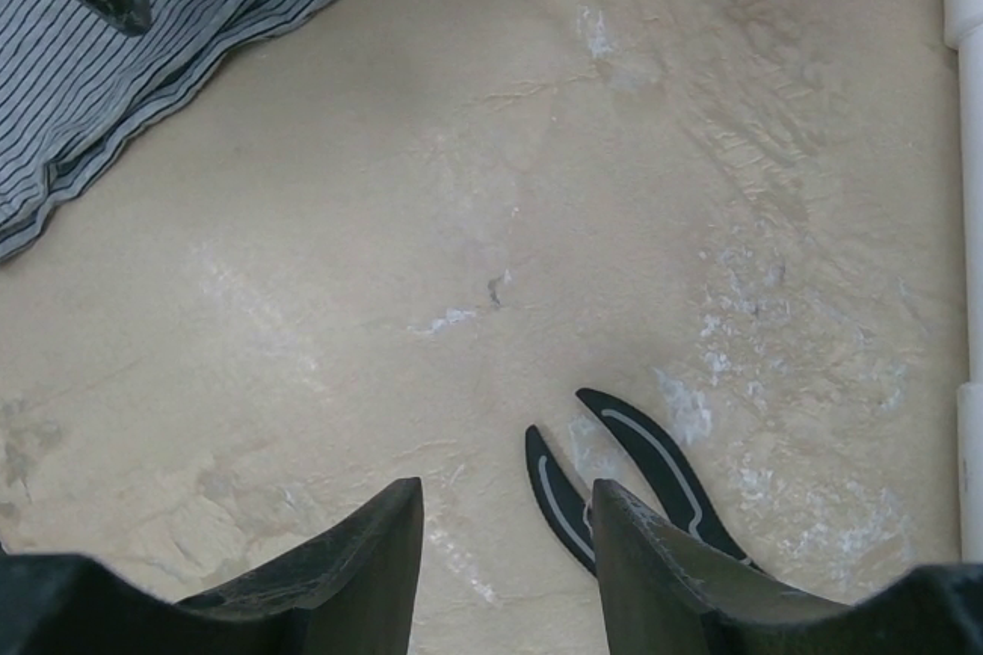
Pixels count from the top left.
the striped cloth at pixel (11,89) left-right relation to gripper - Left
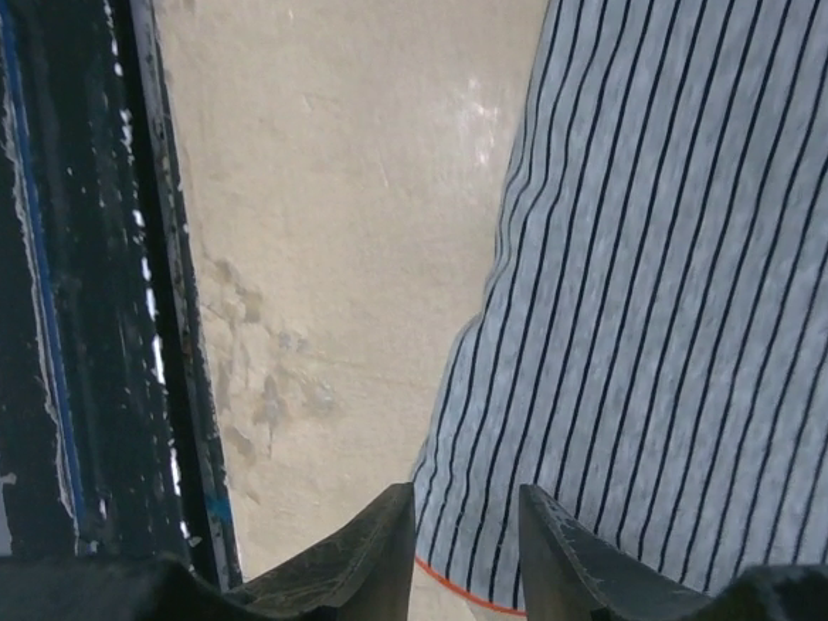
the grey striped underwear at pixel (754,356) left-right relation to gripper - Right
